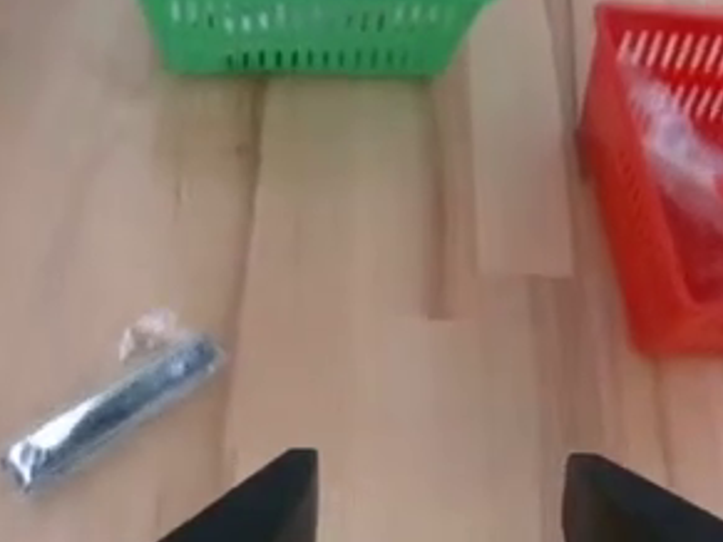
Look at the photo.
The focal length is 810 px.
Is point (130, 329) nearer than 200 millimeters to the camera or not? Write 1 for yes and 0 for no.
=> 0
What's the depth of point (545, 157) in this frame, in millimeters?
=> 370
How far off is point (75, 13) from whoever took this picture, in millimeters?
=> 384
